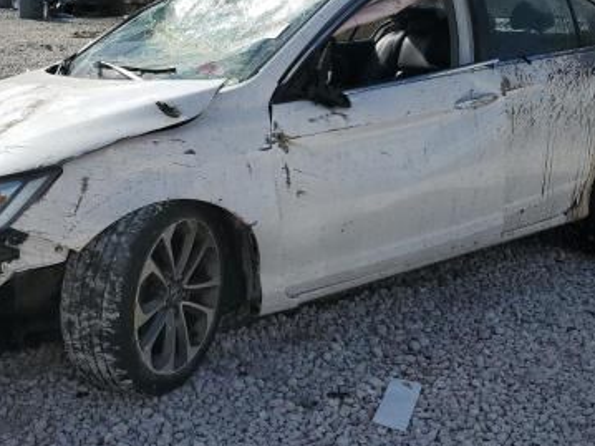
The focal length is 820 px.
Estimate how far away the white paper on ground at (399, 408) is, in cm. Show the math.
Edge pixels: (405, 380), (387, 429)
Actual span ≈ 19.3 cm
Apparent span = √((405 − 387)² + (429 − 380)²) = 52 px
Depth = focal length × actual span ÷ apparent span = 820 × 19.3 ÷ 52 = 304.3 cm
